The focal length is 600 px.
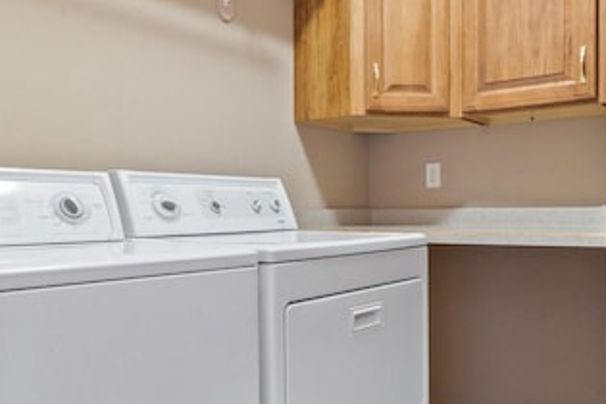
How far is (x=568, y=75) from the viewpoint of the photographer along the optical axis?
2.02 m

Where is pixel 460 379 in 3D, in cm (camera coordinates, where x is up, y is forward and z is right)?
(-80, 265, 70)

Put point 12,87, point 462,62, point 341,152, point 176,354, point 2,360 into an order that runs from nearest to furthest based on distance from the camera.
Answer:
point 2,360 → point 176,354 → point 12,87 → point 462,62 → point 341,152

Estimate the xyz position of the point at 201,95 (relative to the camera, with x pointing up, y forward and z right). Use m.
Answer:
(0.35, 1.99, -0.34)

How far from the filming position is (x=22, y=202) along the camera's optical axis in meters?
1.34

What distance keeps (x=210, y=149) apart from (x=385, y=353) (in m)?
0.92

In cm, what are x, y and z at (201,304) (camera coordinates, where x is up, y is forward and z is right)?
(-18, 106, -18)

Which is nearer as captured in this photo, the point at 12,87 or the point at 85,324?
the point at 85,324

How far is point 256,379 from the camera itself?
3.83ft

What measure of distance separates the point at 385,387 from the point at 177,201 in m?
0.76

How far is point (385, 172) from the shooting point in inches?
112

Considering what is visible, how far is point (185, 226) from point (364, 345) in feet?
1.97

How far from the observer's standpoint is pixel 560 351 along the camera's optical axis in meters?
2.39

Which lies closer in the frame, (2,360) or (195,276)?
(2,360)

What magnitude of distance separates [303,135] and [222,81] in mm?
498

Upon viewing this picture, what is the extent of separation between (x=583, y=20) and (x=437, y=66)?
0.52 meters

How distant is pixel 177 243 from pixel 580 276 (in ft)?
5.55

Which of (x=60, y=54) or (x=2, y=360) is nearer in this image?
(x=2, y=360)

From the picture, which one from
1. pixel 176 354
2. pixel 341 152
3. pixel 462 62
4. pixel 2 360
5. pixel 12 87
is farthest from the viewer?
pixel 341 152

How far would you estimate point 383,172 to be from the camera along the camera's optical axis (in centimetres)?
285

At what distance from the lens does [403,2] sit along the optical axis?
87.7 inches

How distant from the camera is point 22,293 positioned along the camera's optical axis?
84 centimetres

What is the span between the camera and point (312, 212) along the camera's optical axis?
8.23ft
